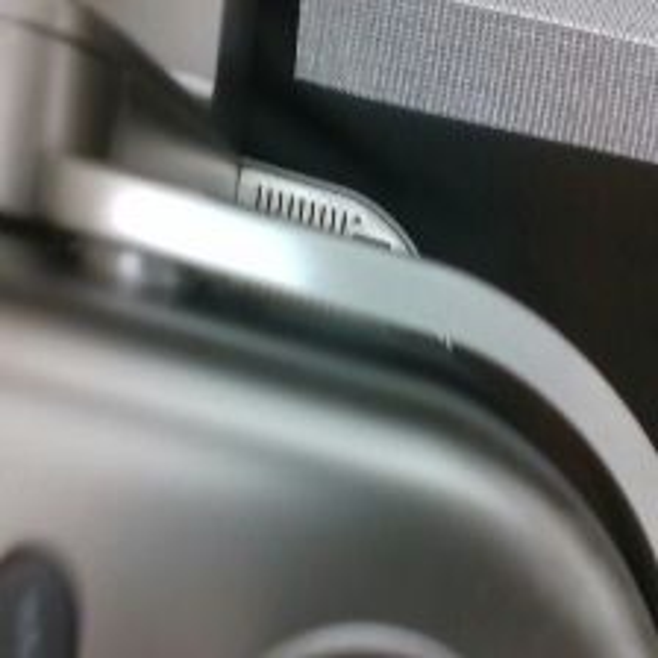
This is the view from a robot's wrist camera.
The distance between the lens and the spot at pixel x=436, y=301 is 4.4 in.
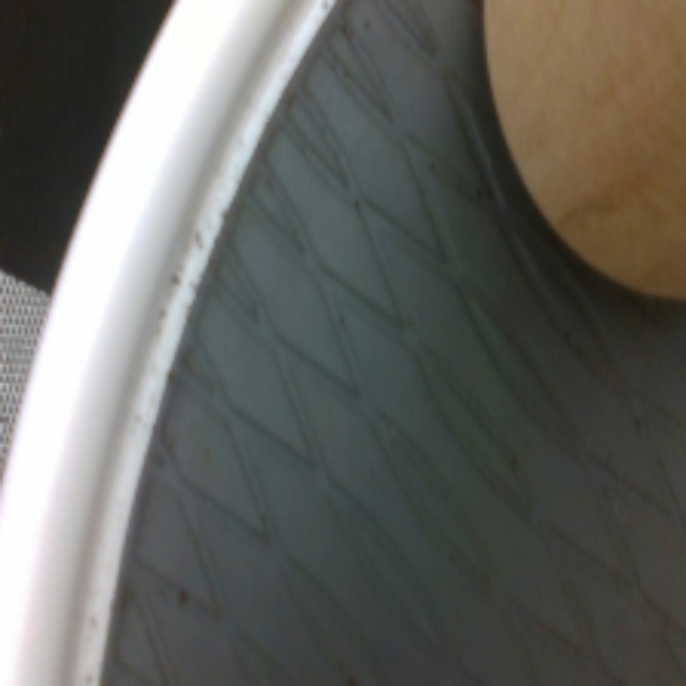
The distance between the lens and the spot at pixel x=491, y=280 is 4.8 in.
